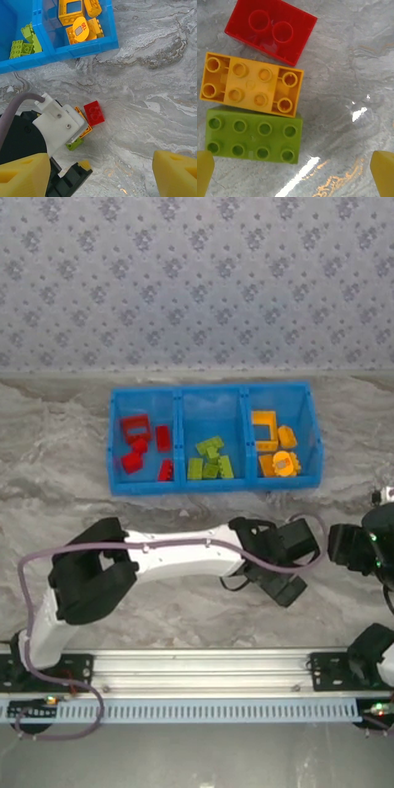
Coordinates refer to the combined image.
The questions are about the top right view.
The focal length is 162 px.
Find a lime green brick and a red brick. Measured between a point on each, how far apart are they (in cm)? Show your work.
Lime green brick: pixel (252, 134), depth ~ 10.5 cm
Red brick: pixel (271, 30), depth ~ 9.9 cm
Difference across the image ~ 6.6 cm
Depth difference = 10.5 - 9.9 = 0.6 cm
Total distance = sqrt(difference across the image**2 + depth difference**2) = sqrt(6.6**2 + 0.6**2) = 6.6 cm
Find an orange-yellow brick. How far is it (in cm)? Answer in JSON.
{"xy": [252, 84], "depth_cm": 10.2}
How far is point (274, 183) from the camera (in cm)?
12.9
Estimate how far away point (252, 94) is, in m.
0.103
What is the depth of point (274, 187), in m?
0.129
